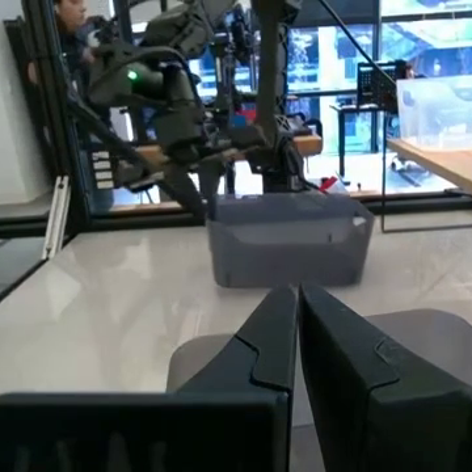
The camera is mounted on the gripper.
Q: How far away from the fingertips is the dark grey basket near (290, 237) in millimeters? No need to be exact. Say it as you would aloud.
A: Three hundred seventy-five millimetres.
